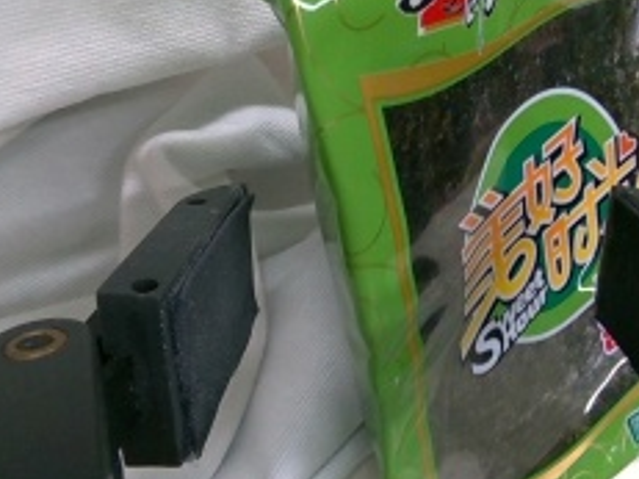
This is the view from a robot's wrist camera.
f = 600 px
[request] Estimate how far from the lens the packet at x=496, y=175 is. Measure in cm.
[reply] It's roughly 10.3 cm from the lens.
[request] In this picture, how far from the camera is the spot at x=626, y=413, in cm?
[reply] Roughly 13.3 cm.
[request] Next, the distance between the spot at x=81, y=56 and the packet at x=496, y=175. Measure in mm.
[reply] It's about 74 mm.
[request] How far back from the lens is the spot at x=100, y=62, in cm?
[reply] Estimated at 10.9 cm.
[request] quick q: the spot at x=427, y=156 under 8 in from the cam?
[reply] yes
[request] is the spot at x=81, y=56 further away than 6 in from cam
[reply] no
